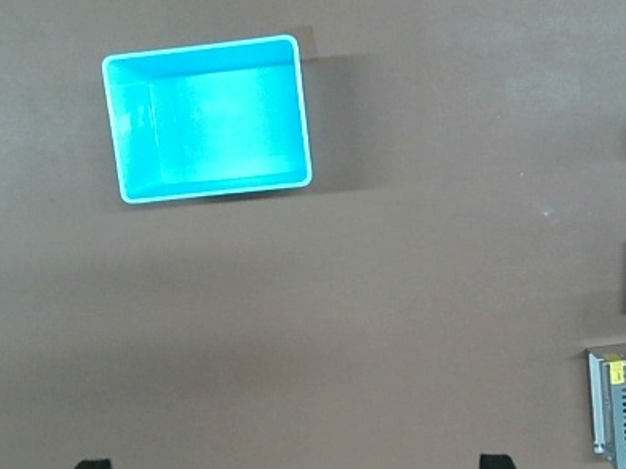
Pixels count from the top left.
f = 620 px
Question: Between the spot at (150, 144) and the spot at (248, 141), what's the distance? Measure in millimetres.
Answer: The 3D distance between the spot at (150, 144) and the spot at (248, 141) comes to 79 millimetres.

Question: What is the distance between the camera and the spot at (150, 144)? Measure in millimetres.
Answer: Measured from the camera, the spot at (150, 144) is 512 millimetres away.

Question: Find which of the spot at (248, 141) and the spot at (155, 55) lies farther from the camera.
Answer: Of the pair the spot at (248, 141) and the spot at (155, 55), the one farther out is the spot at (248, 141).

Question: Depth to the spot at (452, 362), please. Measure in millimetres.
Answer: From where the picture was taken, the spot at (452, 362) is about 533 millimetres away.

Question: Measure the spot at (441, 197) to the spot at (452, 362), straight line. Measure in millimetres.
Answer: The distance separating the spot at (441, 197) and the spot at (452, 362) is roughly 145 millimetres.

Question: Not the pixel distance, the real one: how far is the spot at (364, 137) from the spot at (155, 55)? Measure in millimetres.
Answer: A string stretched from the spot at (364, 137) to the spot at (155, 55) would measure 175 millimetres.

Question: Could you estimate how far the spot at (364, 137) is from the camera? Measure in millimetres.
Answer: In camera coordinates, the spot at (364, 137) has a depth of 513 millimetres.

